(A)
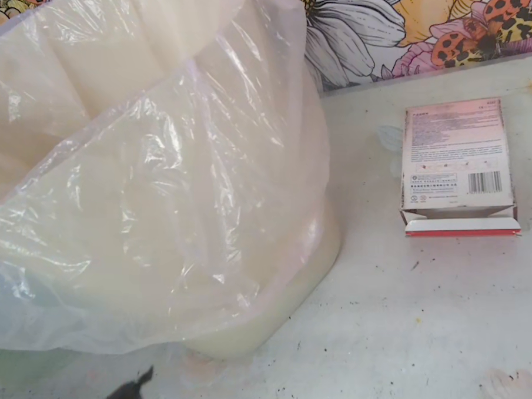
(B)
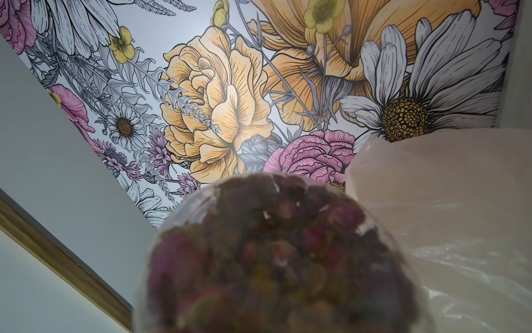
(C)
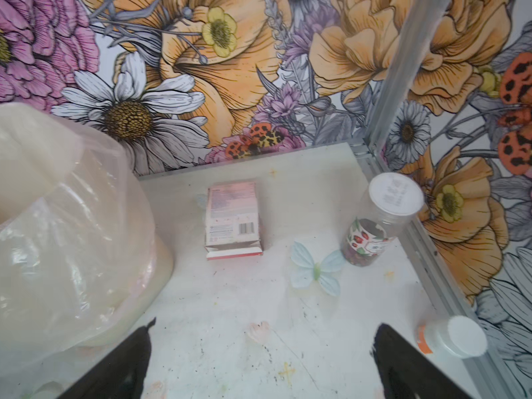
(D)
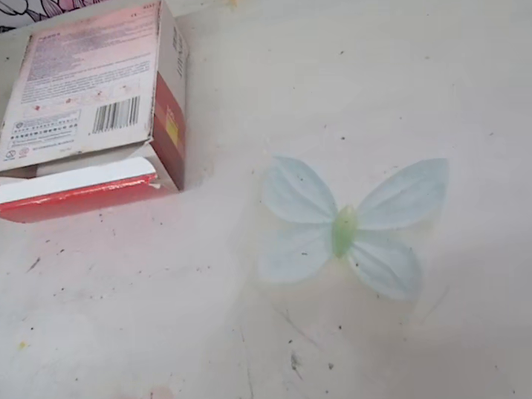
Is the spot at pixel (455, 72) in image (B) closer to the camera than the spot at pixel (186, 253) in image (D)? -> no
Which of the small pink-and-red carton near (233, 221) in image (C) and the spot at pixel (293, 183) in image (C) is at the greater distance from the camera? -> spot at pixel (293, 183) in image (C)
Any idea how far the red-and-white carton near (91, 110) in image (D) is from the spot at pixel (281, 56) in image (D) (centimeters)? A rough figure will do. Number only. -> 14
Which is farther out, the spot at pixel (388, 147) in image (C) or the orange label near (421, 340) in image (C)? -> spot at pixel (388, 147) in image (C)
